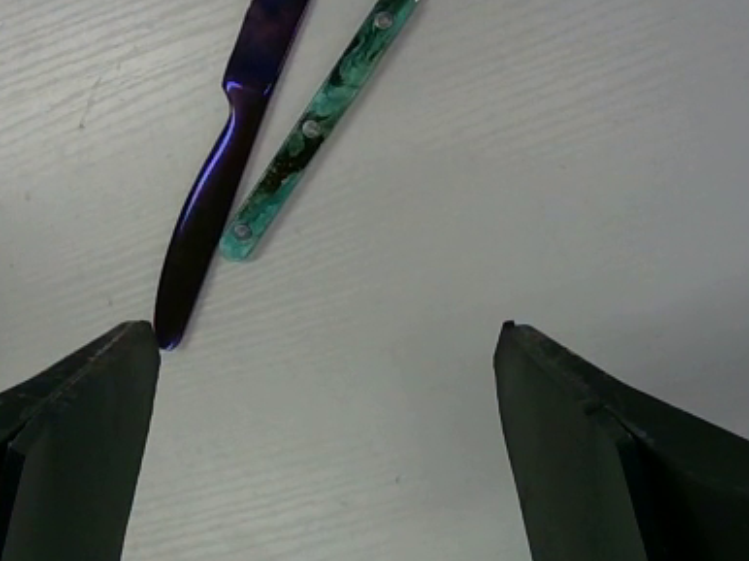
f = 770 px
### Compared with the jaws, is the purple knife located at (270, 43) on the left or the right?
Left, as far as I can tell.

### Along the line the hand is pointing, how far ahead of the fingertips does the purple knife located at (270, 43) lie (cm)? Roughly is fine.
Roughly 15 cm ahead of the tips.

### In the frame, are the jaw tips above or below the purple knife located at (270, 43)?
In the frame, the jaw tips are below the purple knife located at (270, 43).

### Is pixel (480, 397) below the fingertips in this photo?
Yes.

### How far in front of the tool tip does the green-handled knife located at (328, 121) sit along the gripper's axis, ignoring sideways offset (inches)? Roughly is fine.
Approximately 5 in.

